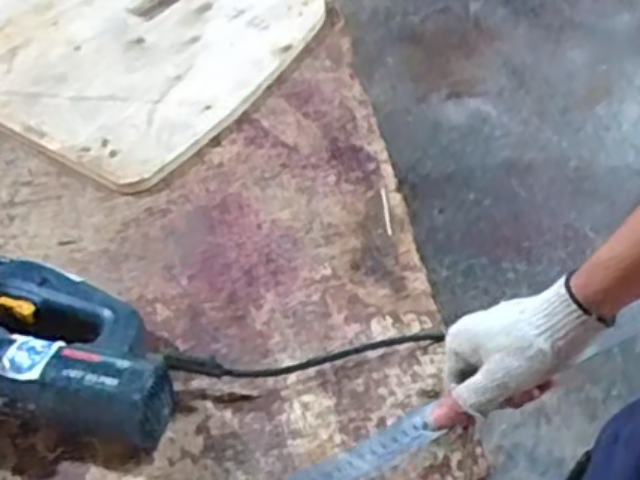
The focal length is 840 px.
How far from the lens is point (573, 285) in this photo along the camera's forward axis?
0.576 meters

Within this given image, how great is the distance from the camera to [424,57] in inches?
82.77

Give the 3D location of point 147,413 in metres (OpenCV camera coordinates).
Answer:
(-0.130, 0.131, 0.628)

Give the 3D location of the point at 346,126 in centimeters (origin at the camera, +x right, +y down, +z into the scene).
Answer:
(2.9, -12.2, 90.3)

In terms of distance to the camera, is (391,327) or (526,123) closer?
(391,327)

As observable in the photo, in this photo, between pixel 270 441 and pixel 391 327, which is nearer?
pixel 270 441

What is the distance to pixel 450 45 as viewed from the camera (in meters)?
2.130

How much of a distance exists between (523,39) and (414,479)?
1.710 m

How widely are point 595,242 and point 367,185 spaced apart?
947 millimetres

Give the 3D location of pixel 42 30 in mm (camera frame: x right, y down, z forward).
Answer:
(-345, -260, 1045)

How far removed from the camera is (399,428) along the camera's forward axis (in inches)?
24.10

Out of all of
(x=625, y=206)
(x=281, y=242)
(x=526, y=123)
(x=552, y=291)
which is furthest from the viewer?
(x=526, y=123)

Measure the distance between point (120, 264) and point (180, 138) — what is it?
0.168m

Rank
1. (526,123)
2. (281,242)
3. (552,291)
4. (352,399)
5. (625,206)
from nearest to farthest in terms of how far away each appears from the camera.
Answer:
1. (552,291)
2. (352,399)
3. (281,242)
4. (625,206)
5. (526,123)

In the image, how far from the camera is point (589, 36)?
6.785 feet

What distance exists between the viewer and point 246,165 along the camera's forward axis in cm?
87.8

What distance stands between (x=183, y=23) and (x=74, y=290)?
0.447 metres

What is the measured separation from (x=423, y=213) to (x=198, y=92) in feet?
3.015

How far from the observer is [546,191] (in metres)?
1.803

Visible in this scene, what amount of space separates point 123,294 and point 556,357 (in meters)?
0.396

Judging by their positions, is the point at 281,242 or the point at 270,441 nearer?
the point at 270,441

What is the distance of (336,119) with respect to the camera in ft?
2.994

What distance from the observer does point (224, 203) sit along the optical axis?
2.770 ft
